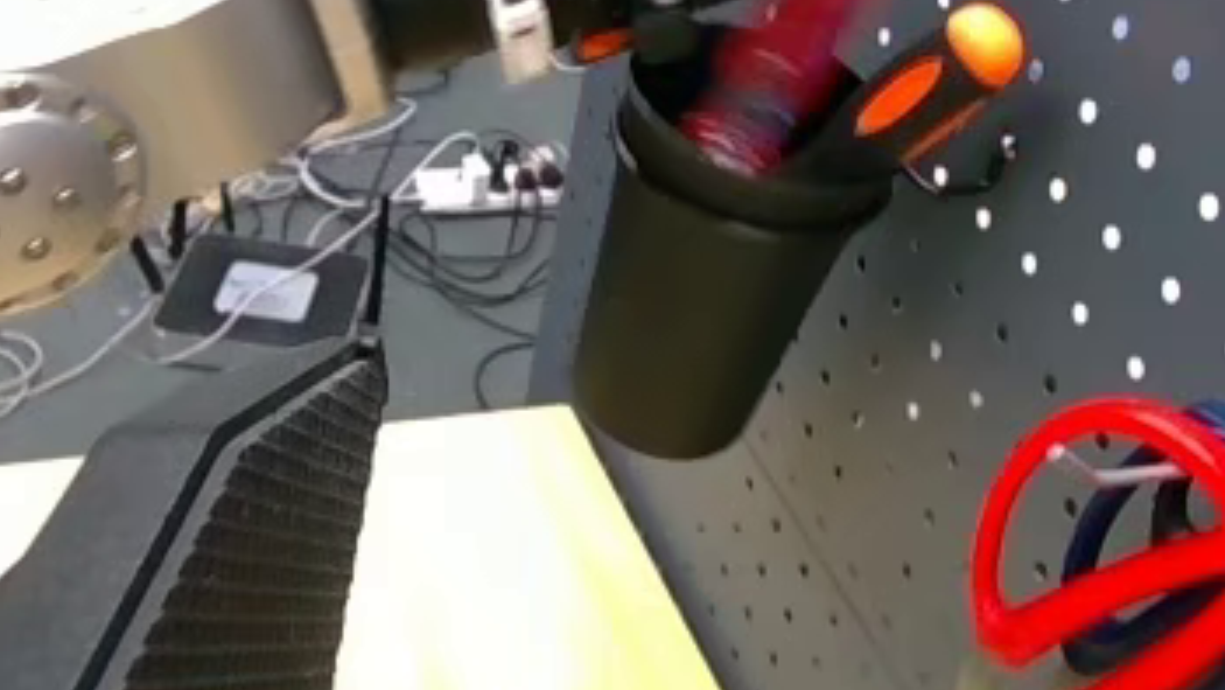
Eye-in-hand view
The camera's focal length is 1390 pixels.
**Question:** Is the screwdriver at [929, 92] more than 1.5 cm in width?
[A] Yes [B] No
**Answer:** A

**Question:** how far is it the scissors at [1219, 583] to the screwdriver at [929, 92]
[A] 6.5 cm [B] 13.7 cm [C] 9.4 cm [D] 20.0 cm
**Answer:** B

**Question:** I need the length of the screwdriver at [929, 92].
[A] 3.6 cm [B] 2.0 cm [C] 6.4 cm
**Answer:** C

**Question:** Which is farther away in this picture, the screwdriver at [929, 92] or the scissors at [1219, 583]?
[A] the scissors [B] the screwdriver
**Answer:** B

